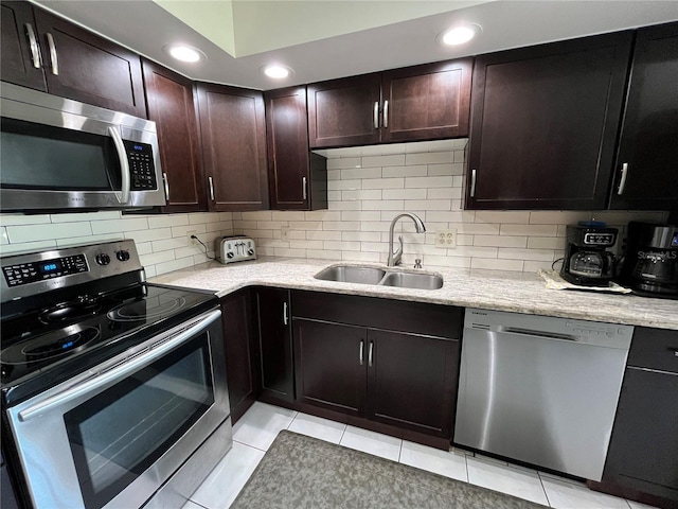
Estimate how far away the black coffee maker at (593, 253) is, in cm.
147.9
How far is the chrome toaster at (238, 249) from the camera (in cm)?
221.7
